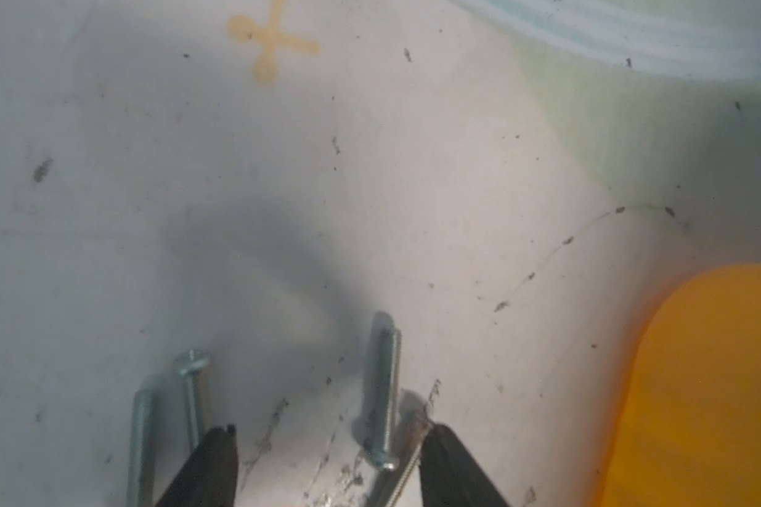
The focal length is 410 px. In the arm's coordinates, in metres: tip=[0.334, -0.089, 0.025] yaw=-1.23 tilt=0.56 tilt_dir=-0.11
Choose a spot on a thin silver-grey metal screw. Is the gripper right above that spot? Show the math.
Thin silver-grey metal screw: pixel (379, 446)
Going straight down, the gripper lands at: (312, 402)
Offset right in the picture ≈ 0.019 m
Offset up in the picture ≈ -0.013 m
Picture right, in the arm's axes = (cos(yaw), sin(yaw)) = (cos(-1.23), sin(-1.23)) = (0.334, -0.942)
Picture up, in the arm's axes = (-sin(yaw), cos(yaw)) = (0.942, 0.334)
Move = offset right * picture right + offset up * picture up = 0.019 * (0.334, -0.942) + (-0.013) * (0.942, 0.334) = (-0.006, -0.022) m
New position = tip + move = (0.334, -0.089) + (-0.006, -0.022) = (0.328, -0.111) m
Length of the move = sqrt((-0.006)^2 + (-0.022)^2) = 0.023 m
Lined up (within 0.02 m)? 0.023 >= 0.02, so no
